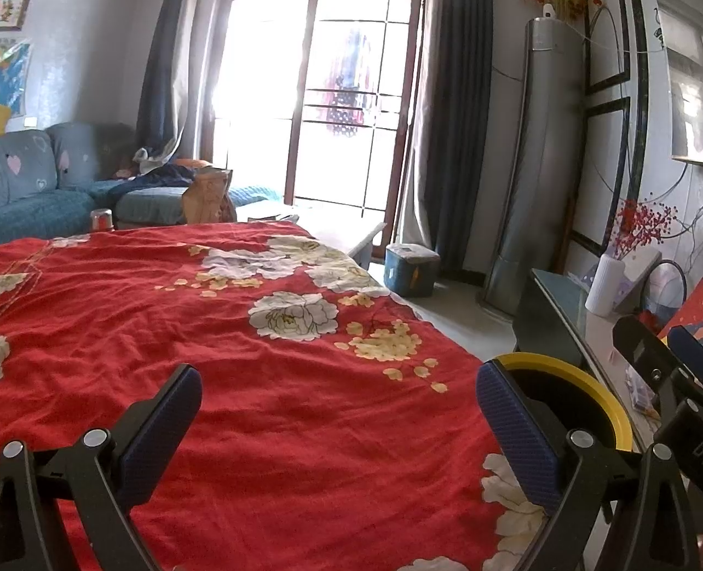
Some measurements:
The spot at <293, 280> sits 0.5 m from the camera.
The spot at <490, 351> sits 1.5 m from the camera.
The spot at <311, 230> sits 1.4 m from the camera.
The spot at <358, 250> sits 1.3 m from the camera.
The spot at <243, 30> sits 2.1 m from the camera.
